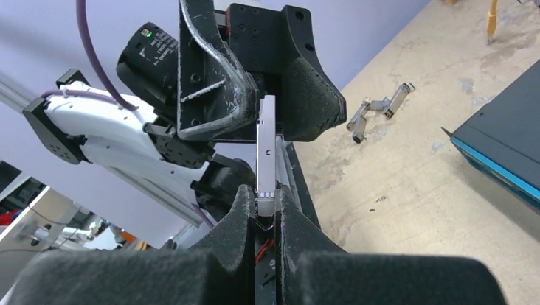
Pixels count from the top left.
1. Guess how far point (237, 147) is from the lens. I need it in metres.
0.779 metres.
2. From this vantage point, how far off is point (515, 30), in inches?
About 15.3 inches from the camera.
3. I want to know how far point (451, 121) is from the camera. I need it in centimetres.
It's about 37.7 centimetres away.
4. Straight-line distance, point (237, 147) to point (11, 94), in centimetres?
My estimate is 50.1 centimetres.
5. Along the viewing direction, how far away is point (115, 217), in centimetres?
Depth: 98.1 centimetres.
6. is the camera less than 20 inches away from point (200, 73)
yep
